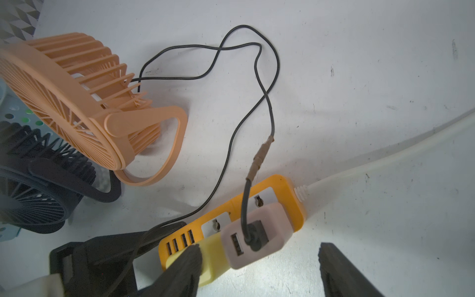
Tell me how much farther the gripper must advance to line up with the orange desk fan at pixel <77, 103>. 8 cm more.
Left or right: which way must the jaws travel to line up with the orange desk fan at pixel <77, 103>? Left, I think.
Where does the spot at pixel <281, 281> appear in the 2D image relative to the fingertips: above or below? The spot at pixel <281, 281> appears below the fingertips in the 2D image.
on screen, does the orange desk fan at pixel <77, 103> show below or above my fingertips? In the frame, the orange desk fan at pixel <77, 103> is above the fingertips.
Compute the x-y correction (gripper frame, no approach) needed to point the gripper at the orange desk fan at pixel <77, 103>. Move 14 cm to the left and 6 cm up.
